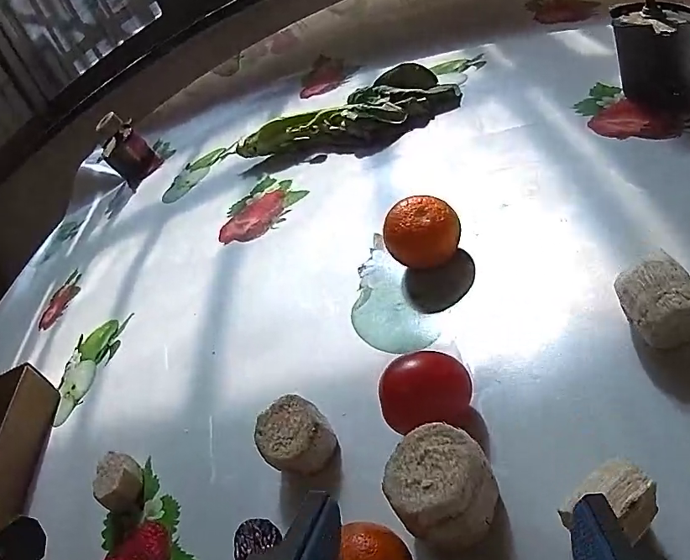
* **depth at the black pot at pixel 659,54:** 9.5 inches
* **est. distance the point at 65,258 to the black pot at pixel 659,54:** 24.8 inches
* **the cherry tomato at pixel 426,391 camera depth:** 6.4 inches
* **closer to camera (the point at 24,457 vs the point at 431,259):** the point at 431,259
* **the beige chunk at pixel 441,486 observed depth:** 5.1 inches
